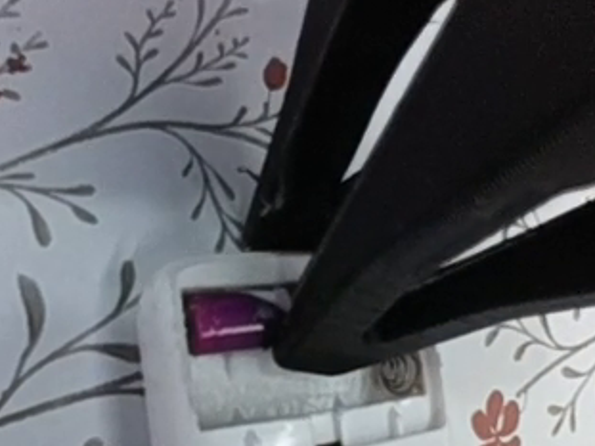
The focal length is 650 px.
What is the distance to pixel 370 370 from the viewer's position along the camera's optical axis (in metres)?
0.108

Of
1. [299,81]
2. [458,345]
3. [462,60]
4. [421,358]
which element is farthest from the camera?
[458,345]

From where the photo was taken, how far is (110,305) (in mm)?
104

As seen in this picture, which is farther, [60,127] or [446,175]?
[60,127]

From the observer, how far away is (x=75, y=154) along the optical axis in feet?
0.355

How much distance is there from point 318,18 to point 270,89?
0.049 m

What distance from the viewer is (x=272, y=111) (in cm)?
13.3

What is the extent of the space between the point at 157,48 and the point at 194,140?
0.067 ft

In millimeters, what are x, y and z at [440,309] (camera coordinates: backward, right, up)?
(-94, 21, -12)

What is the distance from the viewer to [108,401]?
9.9 centimetres

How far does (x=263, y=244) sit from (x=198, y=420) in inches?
1.25

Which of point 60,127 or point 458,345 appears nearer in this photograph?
point 60,127

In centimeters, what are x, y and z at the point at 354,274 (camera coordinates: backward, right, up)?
(-7.9, 0.7, -0.6)

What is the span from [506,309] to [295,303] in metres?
0.031

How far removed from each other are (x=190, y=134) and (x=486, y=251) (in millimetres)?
58

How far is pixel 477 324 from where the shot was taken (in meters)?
0.093

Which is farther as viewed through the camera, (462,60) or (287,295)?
(287,295)

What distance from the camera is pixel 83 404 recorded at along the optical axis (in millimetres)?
97

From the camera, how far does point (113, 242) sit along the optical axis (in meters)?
0.107

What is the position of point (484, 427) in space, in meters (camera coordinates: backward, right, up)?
(-0.139, 0.043, -0.046)

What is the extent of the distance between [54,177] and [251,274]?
0.123 feet

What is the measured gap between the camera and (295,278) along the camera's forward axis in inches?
4.21

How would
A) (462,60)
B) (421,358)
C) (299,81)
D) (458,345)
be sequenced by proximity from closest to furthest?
(462,60), (299,81), (421,358), (458,345)
